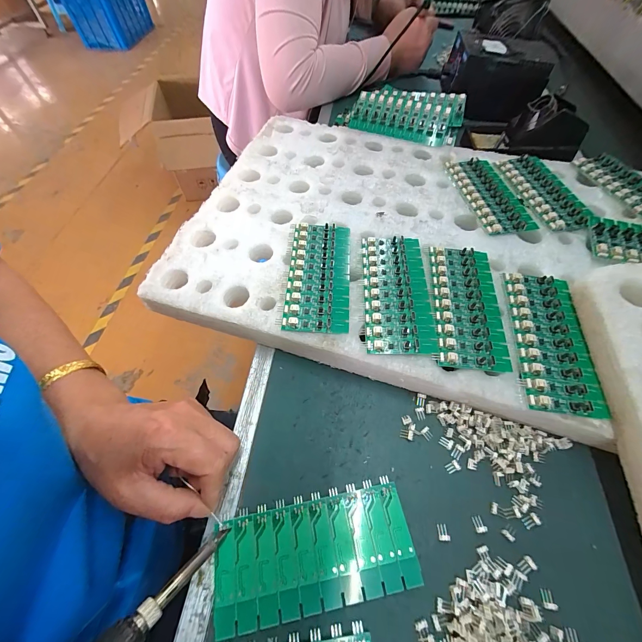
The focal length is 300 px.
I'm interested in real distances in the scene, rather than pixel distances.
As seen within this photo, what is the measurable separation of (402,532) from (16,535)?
23.8 centimetres

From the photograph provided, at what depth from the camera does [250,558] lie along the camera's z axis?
214 millimetres

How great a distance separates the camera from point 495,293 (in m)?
0.304

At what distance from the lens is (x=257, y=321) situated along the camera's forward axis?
0.939ft

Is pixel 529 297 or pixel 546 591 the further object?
pixel 529 297

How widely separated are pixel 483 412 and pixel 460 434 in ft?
0.097

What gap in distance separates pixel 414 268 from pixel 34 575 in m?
0.367

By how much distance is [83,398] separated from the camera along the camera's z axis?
23.4cm

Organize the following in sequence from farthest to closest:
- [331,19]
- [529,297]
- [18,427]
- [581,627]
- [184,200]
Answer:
[184,200], [331,19], [529,297], [581,627], [18,427]

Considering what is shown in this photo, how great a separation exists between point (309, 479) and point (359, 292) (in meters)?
0.172

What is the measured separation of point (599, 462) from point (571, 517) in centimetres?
5.7

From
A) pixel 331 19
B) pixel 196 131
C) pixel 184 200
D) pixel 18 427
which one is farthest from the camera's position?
pixel 184 200

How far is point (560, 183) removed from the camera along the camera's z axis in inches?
15.15

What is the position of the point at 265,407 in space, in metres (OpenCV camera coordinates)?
(-0.051, 0.080, 0.280)

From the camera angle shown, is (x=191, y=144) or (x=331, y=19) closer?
(x=331, y=19)

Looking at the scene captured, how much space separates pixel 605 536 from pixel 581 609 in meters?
0.055

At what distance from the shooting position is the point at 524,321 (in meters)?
0.279

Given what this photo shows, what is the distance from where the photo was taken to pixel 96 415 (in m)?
0.226

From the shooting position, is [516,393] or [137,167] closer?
[516,393]

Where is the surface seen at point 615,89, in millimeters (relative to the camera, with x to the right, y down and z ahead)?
(539, -424, 554)

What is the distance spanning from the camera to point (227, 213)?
36.7 centimetres

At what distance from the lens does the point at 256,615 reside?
19.7 cm

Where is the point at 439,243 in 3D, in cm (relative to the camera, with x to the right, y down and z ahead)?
(13.3, -8.7, 33.9)
